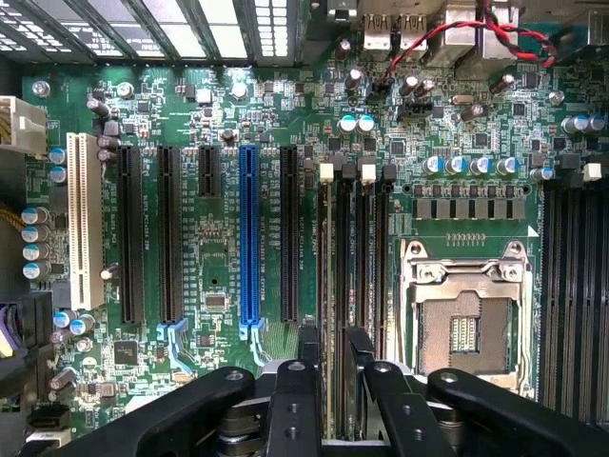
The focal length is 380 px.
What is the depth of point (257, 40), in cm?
16.6
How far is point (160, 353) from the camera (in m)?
0.199
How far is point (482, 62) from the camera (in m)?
0.176
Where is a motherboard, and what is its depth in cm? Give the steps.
Pixel: (221, 209)
Edge pixels: (30, 244), (540, 244)
Span in pixels = 540 − 30 = 510 px
Real span ≈ 26.8 cm
Depth = focal length × real span ÷ span in pixels = 380 × 26.8 ÷ 510 = 20.0 cm
